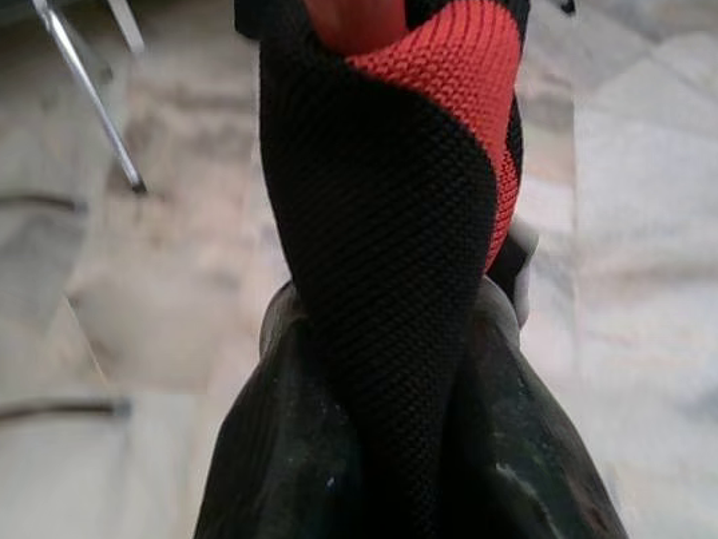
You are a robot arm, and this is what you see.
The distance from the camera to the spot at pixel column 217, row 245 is 959 mm.
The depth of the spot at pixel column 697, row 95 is 1086 mm.
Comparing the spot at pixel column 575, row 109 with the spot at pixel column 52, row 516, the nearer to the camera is the spot at pixel column 52, row 516.
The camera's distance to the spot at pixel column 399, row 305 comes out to 55 mm.
